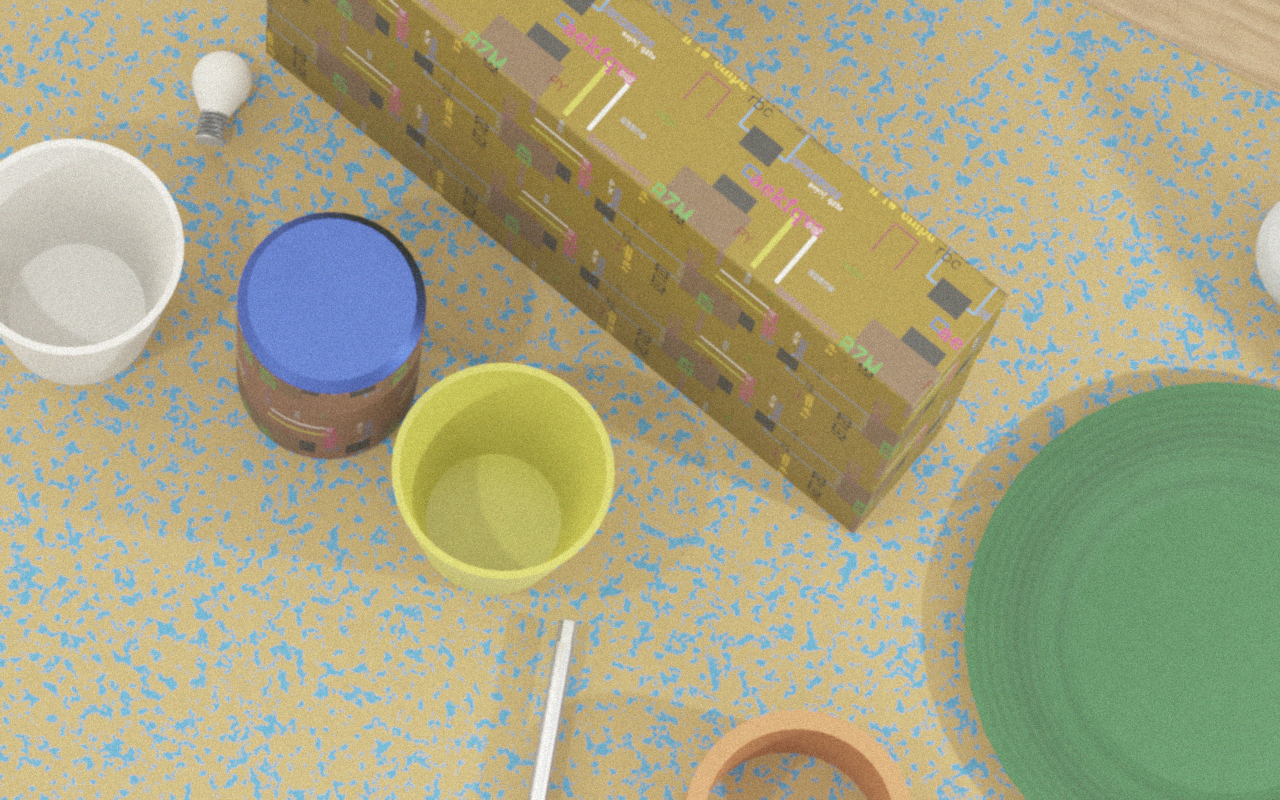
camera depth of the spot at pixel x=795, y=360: 204 cm
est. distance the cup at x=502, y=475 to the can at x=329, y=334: 13 cm
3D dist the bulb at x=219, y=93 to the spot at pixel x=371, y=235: 14 cm
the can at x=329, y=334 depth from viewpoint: 207 cm
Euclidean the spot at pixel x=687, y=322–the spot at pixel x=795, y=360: 7 cm
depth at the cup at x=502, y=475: 217 cm
